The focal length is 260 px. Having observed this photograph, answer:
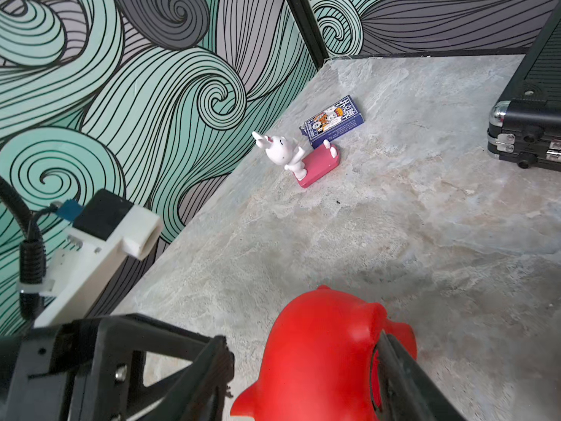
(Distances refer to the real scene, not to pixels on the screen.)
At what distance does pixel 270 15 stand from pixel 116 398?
2.030 ft

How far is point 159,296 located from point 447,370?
398 mm

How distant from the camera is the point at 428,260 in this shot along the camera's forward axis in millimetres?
245

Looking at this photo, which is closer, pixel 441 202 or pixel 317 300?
pixel 317 300

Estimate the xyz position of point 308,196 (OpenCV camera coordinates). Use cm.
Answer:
(4.3, -2.0, 37.7)

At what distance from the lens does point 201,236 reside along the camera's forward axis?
0.46 metres

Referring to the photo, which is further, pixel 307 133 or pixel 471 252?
pixel 307 133

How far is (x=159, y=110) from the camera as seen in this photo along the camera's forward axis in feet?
1.56

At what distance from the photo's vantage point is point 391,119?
375 millimetres

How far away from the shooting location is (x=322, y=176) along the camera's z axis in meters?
0.38

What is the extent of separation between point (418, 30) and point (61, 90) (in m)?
0.58

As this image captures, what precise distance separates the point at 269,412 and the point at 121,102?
1.563 ft

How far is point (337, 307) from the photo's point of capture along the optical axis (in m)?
0.17

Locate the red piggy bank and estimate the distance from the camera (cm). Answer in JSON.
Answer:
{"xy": [320, 364], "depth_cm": 15.2}

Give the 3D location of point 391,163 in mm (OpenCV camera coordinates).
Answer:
(148, -58, 330)

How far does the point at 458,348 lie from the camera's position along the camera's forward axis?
0.20 m

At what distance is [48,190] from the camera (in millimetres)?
431

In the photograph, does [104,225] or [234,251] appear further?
[234,251]
